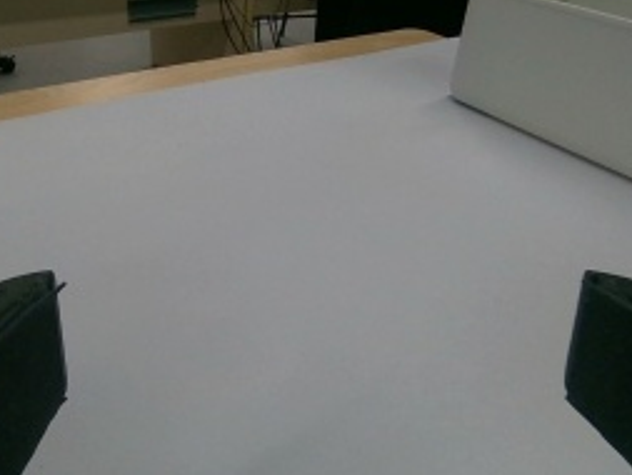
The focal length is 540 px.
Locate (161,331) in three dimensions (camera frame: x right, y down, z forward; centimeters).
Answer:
(-6.6, 4.0, 22.3)

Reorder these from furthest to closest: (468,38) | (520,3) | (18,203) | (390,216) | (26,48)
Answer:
1. (26,48)
2. (468,38)
3. (520,3)
4. (390,216)
5. (18,203)

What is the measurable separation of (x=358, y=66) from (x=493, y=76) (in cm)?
13.7

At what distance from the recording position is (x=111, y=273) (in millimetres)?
246

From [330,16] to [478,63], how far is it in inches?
48.05

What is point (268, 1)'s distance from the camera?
5.561 ft

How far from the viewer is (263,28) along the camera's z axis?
1737 millimetres

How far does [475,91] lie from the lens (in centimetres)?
46.0

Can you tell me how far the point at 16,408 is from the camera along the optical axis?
0.234ft

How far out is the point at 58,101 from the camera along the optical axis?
42.2cm

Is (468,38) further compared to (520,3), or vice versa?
(468,38)

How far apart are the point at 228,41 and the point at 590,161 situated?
146.3 cm

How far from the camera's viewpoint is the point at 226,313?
23.7cm

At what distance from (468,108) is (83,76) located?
6.013ft

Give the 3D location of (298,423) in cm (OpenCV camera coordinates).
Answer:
(-0.7, 6.8, 19.7)

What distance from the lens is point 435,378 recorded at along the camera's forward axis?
0.742 ft

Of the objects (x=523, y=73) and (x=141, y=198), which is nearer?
(x=141, y=198)

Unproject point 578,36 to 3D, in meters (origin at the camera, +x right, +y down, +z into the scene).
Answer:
(0.174, -0.135, 0.390)

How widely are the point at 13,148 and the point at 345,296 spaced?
23.0 cm

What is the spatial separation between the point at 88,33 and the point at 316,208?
4.381ft

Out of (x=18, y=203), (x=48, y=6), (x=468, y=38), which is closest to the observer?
(x=18, y=203)

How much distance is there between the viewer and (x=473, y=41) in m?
0.446

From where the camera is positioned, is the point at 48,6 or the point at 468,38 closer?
the point at 468,38
